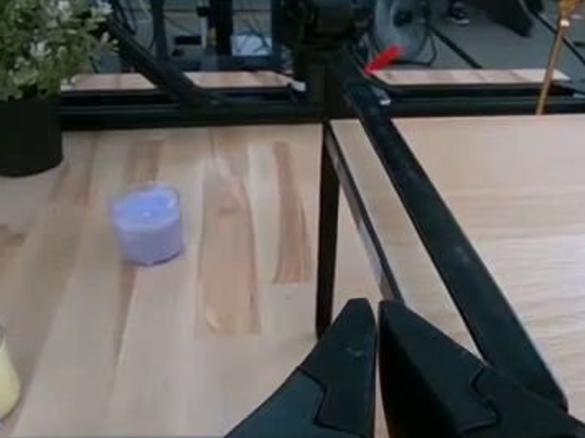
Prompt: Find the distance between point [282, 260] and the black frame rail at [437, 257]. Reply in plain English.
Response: Straight-line distance, point [282, 260] to the black frame rail at [437, 257]: 29 cm.

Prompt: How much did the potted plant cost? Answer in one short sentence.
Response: The photo doesn't show what the plant cost.

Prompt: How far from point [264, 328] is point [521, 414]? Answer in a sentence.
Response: The estimated distance from point [264, 328] to point [521, 414] is 30 cm.

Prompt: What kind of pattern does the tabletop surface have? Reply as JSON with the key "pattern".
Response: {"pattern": "wood grain"}

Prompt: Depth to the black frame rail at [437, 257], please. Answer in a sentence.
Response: The distance from the camera to the black frame rail at [437, 257] is 12 cm.

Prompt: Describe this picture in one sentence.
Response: A black gripper reaches over a light wooden tabletop with black metal bars across it, a purple candle-like item in a clear glass, and a leafy plant in a dark pot.

